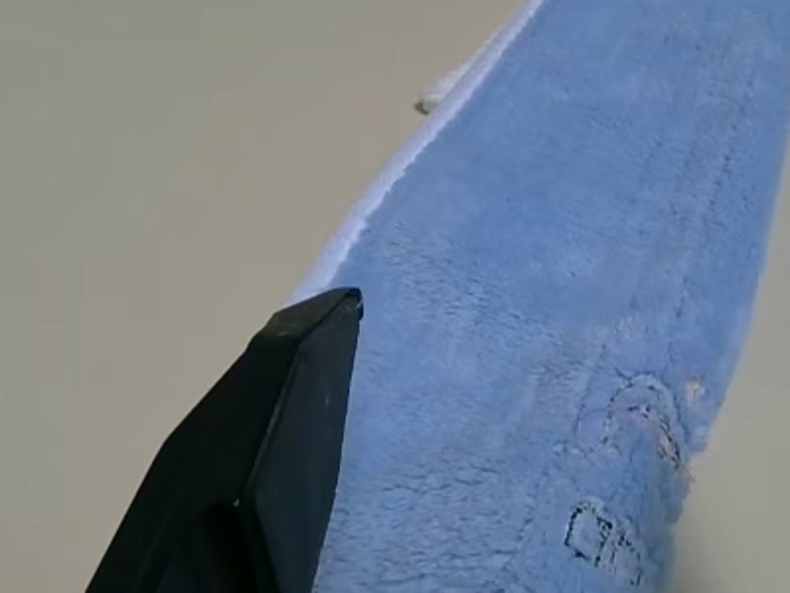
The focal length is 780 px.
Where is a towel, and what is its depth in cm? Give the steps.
Location: (553, 254)
Edges: (377, 183), (757, 275)
Apparent size = √((757 − 377)² + (275 − 183)²) = 391 px
Real size ≈ 11.3 cm
Distance from the camera = focal length × real size ÷ apparent size = 780 × 11.3 ÷ 391 = 22.5 cm
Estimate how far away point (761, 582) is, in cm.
16.6
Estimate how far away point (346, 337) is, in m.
0.114
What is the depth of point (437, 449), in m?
0.171
